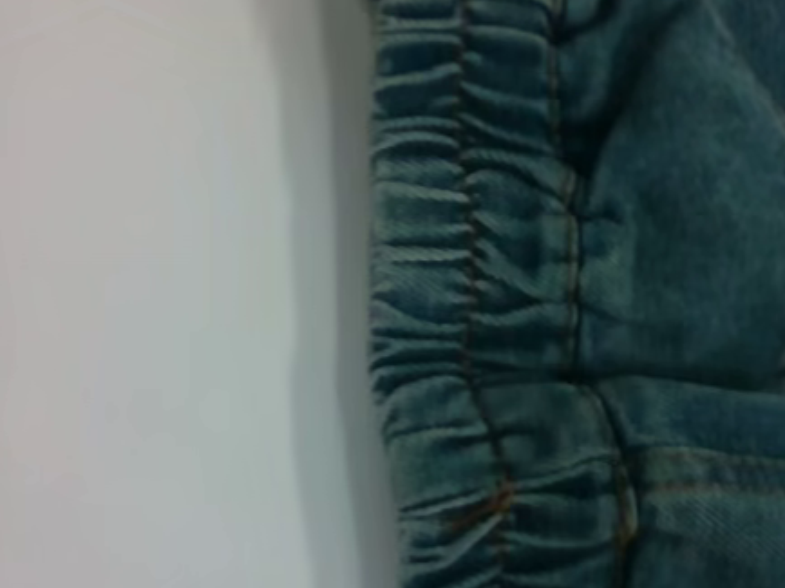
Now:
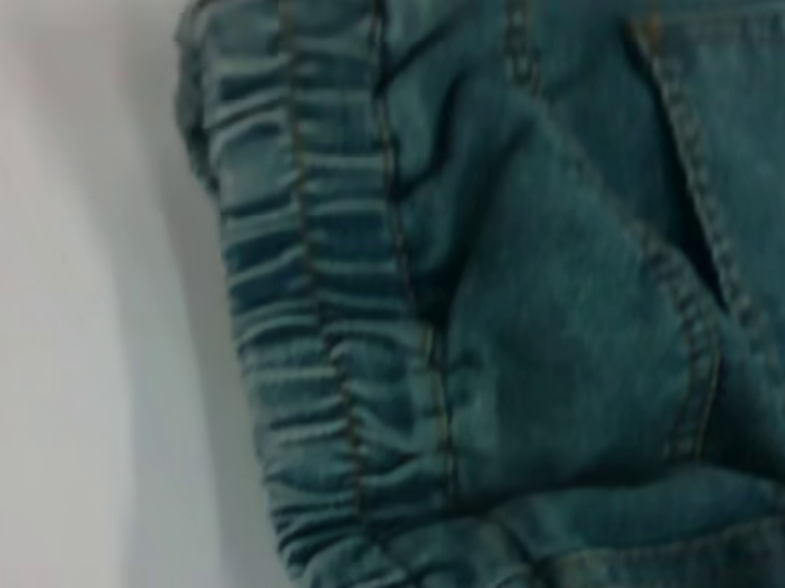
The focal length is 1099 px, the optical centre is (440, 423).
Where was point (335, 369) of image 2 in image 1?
[467, 197]
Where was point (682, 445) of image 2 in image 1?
out of view
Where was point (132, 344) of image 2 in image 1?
[272, 126]
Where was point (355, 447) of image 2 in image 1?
[473, 281]
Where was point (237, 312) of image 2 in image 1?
[379, 117]
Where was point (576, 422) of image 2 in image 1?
[708, 299]
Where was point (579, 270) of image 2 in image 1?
[730, 145]
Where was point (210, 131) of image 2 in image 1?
out of view
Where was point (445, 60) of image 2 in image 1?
out of view
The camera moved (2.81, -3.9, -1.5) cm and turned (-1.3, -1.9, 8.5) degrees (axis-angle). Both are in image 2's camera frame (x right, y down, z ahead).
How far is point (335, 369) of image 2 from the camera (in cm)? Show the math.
Same point in image 1: (467, 197)
Lens distortion: small
With the camera's turn undone = (467, 197) rotated by (1.3, 1.9, -8.5) degrees = (468, 167)
Parallax in y = 167 - 369 = -202 px
Pixels from centre = 167 - 423 = -256 px
Depth = (focal length * move down - pixels from centre * move ahead) / parallax = (1099 * (-3.9) - (-256) * (-1.5)) / (-202) = (-4286.1 - 384) / (-202) = -4670.1 / (-202) = 23.1 cm
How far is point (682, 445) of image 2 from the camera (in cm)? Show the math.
Same point in image 1: out of view, so can't triangulate
Estimated depth ≈ 25.6 cm
